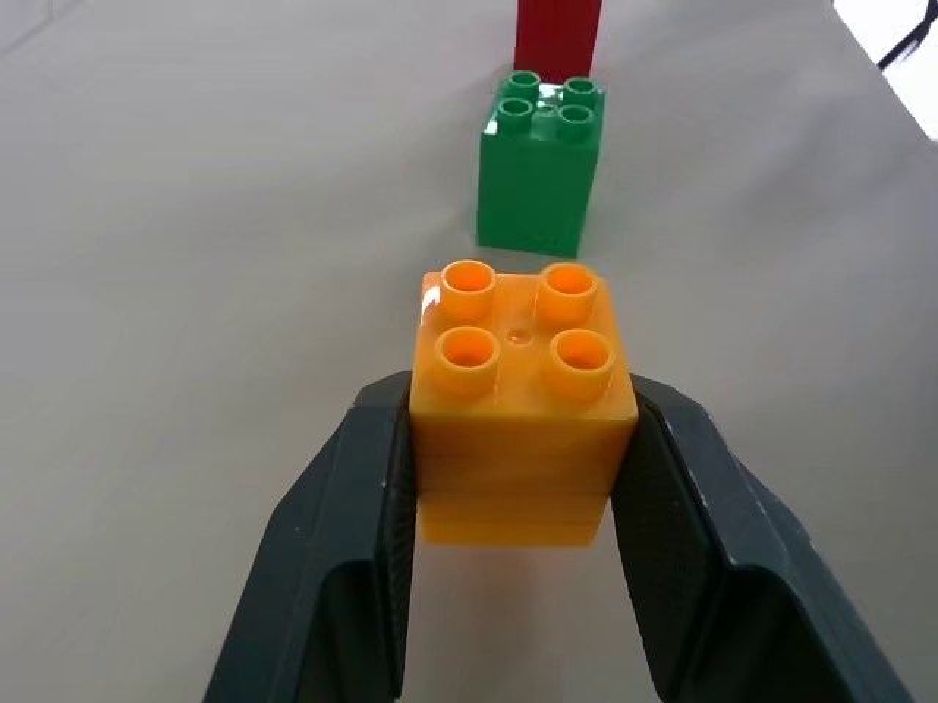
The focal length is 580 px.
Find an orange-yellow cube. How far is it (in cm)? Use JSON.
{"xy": [525, 413], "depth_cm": 8.0}
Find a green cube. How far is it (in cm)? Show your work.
Position in the image: (543, 132)
Edges: (524, 249), (548, 84)
Apparent size = √((548 - 524)² + (249 - 84)²) = 167 px
Actual size ≈ 5.0 cm
Depth = focal length × actual size / apparent size = 580 × 5.0 / 167 = 17.4 cm
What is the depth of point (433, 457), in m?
0.086
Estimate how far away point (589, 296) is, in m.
0.089
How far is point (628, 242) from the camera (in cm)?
18.2
